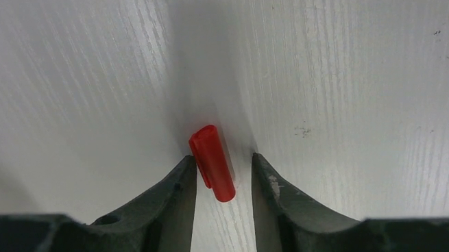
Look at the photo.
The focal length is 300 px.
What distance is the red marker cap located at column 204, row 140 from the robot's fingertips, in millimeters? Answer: 20 millimeters
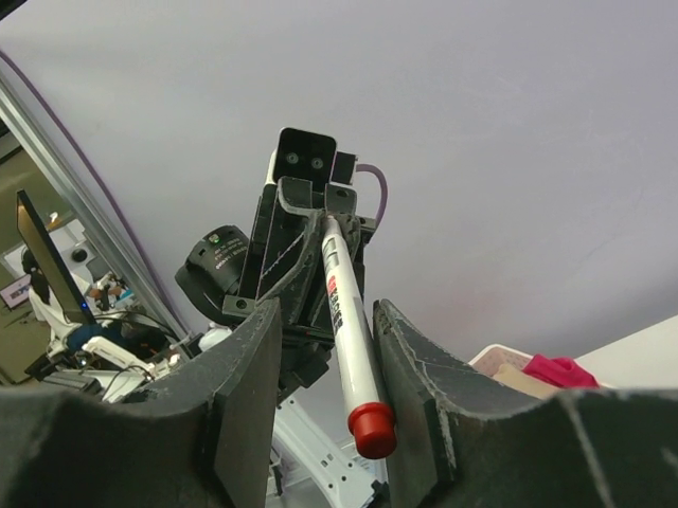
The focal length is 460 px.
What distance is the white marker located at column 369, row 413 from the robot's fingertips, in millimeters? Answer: 51 millimeters
